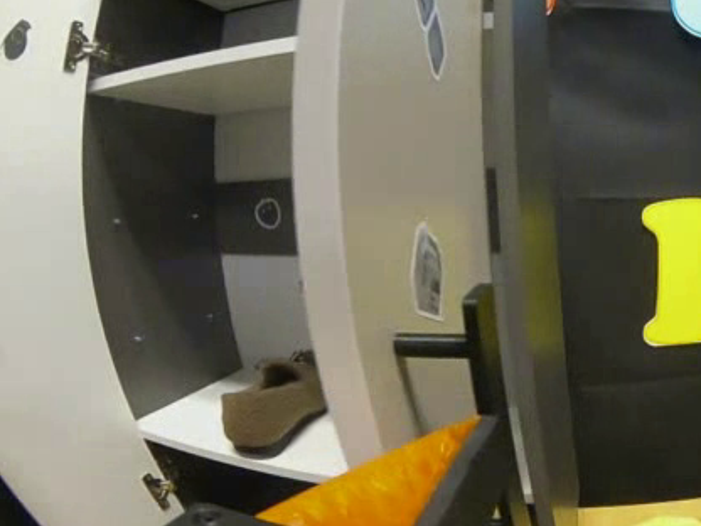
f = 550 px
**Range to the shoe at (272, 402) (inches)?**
It's 23.7 in away.

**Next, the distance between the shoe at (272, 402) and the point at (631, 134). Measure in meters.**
0.785 m

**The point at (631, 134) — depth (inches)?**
I'd estimate 33.3 in.

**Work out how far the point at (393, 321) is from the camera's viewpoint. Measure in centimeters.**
Close to 19.6 cm.

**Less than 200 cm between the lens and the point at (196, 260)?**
Yes

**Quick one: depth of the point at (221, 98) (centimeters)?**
I'd say 69.3 cm.

